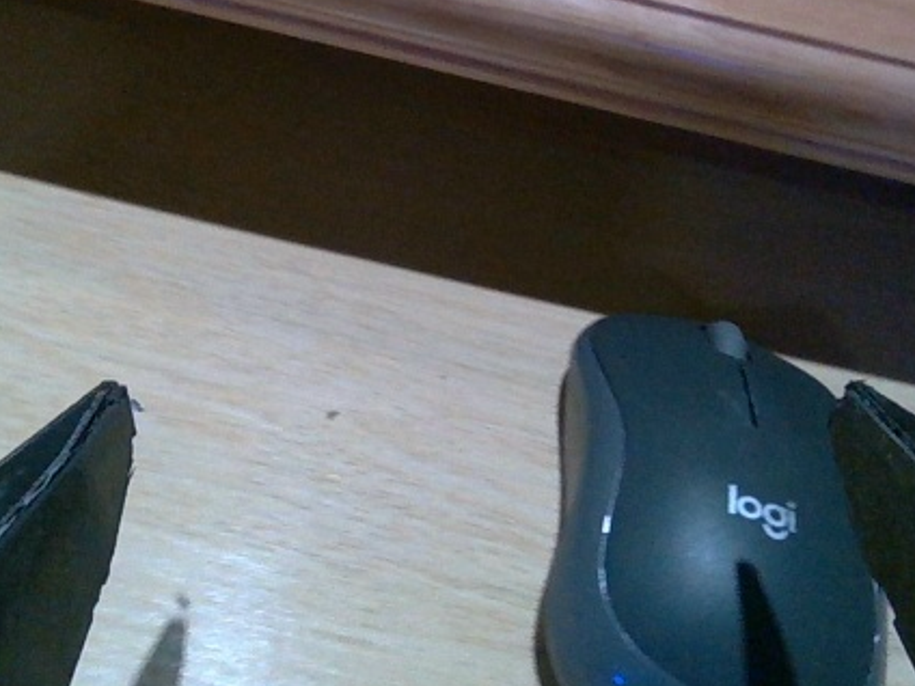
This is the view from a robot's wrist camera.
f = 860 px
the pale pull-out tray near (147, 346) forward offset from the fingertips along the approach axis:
75 mm
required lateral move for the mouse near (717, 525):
right
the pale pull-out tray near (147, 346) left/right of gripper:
left
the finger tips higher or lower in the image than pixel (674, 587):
higher
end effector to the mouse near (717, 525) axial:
22 mm
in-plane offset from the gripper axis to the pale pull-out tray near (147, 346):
65 mm left; 49 mm down
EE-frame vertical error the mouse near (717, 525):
44 mm down
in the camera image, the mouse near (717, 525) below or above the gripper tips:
below
